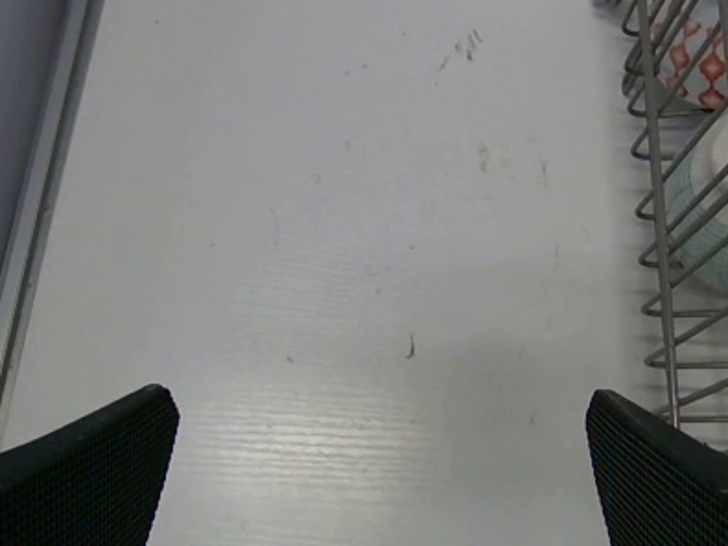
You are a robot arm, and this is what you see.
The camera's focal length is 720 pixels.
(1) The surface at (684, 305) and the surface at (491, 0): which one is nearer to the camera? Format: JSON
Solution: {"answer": "surface at (684, 305)"}
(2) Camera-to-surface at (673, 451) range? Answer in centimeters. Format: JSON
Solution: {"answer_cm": 10}
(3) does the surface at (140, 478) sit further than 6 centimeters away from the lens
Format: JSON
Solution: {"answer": true}
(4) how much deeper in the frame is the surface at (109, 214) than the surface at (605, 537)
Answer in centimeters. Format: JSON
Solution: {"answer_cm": 8}
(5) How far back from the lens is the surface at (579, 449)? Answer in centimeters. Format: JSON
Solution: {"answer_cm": 39}
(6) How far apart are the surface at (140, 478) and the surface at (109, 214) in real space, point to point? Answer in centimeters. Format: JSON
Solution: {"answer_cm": 35}
